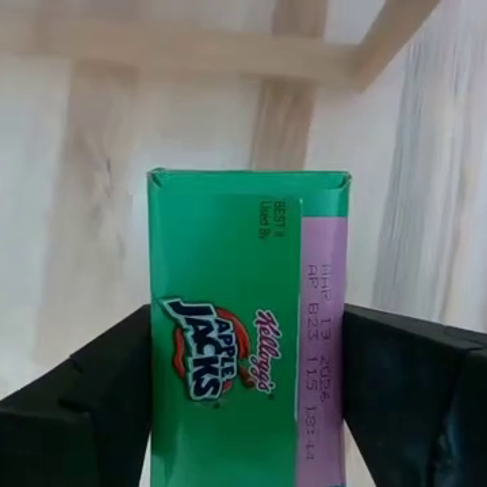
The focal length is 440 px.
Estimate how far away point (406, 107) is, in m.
0.235
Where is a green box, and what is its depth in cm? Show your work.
Location: (250, 325)
Opposite edges: (152, 328), (340, 328)
Size in pixels = 340 - 152 = 188 px
Real size: about 3.8 cm
Distance from the camera = focal length * real size / size in pixels = 440 * 3.8 / 188 = 8.9 cm
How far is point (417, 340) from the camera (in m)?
0.073
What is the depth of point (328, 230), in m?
0.083
